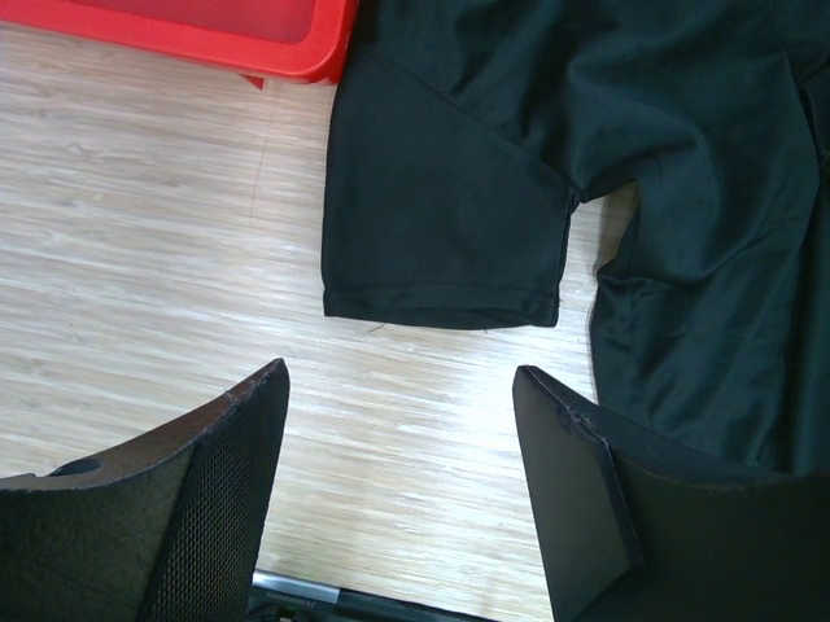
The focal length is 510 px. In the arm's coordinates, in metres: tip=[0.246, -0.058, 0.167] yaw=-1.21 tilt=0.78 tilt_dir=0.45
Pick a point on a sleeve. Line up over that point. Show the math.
Sleeve: at (435, 207)
Going straight down, the gripper lands at: (430, 319)
Gap right in the image ≈ 0.002 m
Gap up in the image ≈ 0.064 m
Image right, in the arm's axes = (cos(yaw), sin(yaw)) = (cos(-1.21), sin(-1.21)) = (0.353, -0.936)
Image up, in the arm's axes = (-sin(yaw), cos(yaw)) = (0.936, 0.353)
Move = gap right × image right + gap up × image up = 0.002 × (0.353, -0.936) + 0.064 × (0.936, 0.353) = (0.061, 0.021) m
Target = tip + move = (0.246, -0.058) + (0.061, 0.021) = (0.307, -0.037) m
Length of the move = √(0.061² + 0.021²) = 0.065 m
Already lined up (within 0.02 m)? 0.065 ≥ 0.02, so no
